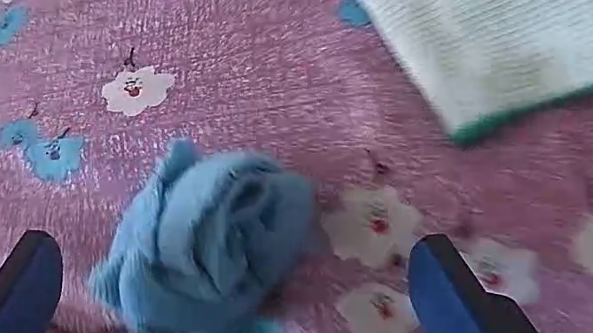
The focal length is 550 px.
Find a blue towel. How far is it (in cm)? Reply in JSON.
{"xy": [214, 230], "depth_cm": 11.3}
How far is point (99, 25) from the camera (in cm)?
22.2
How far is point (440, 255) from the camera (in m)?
0.099
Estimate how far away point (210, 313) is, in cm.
12.1
